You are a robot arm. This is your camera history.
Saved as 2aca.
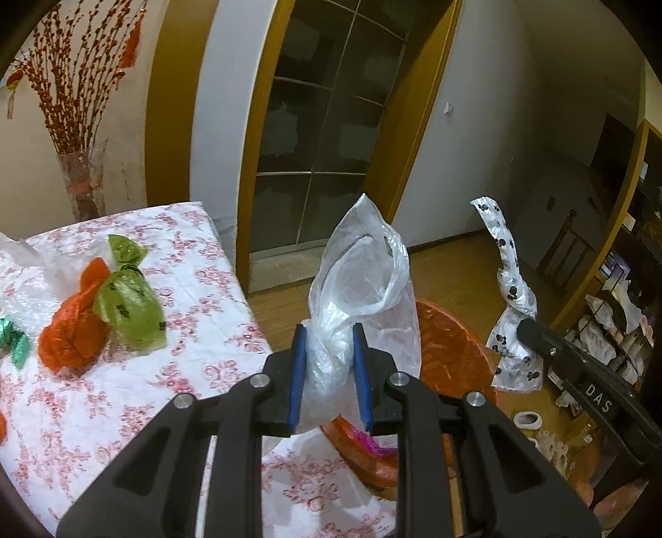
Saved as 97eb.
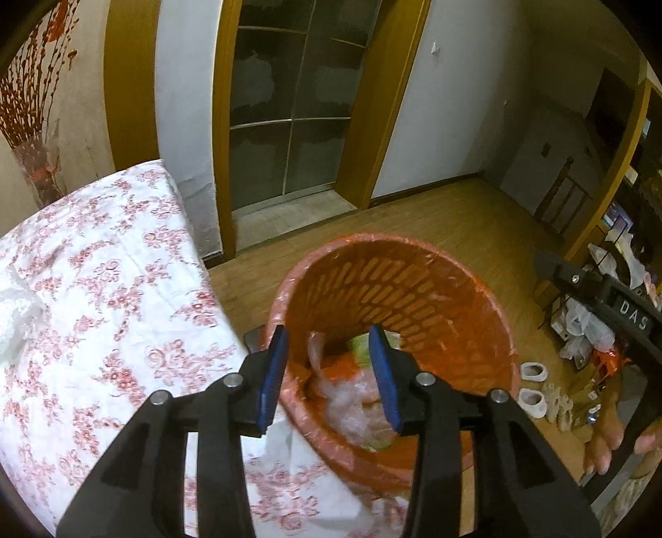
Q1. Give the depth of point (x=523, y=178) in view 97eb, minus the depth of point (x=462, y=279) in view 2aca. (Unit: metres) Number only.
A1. 1.06

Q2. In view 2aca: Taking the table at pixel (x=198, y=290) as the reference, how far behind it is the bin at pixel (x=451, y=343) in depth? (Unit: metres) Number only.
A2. 0.08

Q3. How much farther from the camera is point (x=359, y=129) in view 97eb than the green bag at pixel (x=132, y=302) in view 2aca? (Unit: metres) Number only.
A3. 1.19

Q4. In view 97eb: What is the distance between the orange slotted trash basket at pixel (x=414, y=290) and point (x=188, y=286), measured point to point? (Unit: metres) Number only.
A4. 0.29

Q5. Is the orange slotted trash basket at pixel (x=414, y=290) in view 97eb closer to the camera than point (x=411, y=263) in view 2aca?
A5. Yep.

